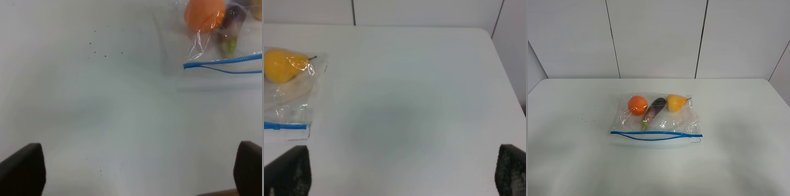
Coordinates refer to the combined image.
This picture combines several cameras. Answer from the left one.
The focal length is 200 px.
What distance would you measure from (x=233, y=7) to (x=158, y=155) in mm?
339

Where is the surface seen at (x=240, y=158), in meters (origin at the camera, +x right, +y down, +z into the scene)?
(0.053, 0.034, 0.099)

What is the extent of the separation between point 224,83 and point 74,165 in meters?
0.295

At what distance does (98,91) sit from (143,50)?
4.93 inches

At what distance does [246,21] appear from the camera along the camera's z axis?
0.416 m

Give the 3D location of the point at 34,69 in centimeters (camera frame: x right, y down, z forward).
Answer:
(-19.0, -3.8, 40.2)

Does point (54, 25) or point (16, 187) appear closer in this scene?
point (16, 187)

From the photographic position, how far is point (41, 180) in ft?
0.319

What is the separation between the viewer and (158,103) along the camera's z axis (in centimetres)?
36.1

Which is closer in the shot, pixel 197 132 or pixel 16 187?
pixel 16 187

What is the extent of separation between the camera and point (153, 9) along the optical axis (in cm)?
46.4

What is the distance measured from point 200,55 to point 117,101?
187mm

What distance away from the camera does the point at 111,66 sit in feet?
1.315

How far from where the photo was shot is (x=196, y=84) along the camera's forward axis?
0.378m

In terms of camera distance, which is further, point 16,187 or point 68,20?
point 68,20

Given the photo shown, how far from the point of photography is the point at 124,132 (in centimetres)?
33.7

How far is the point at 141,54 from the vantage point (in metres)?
0.410

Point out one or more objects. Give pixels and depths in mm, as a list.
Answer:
- eggplant [230, 30]: 412 mm
- bag [213, 37]: 417 mm
- blue zipper strip [223, 62]: 383 mm
- orange [203, 14]: 374 mm
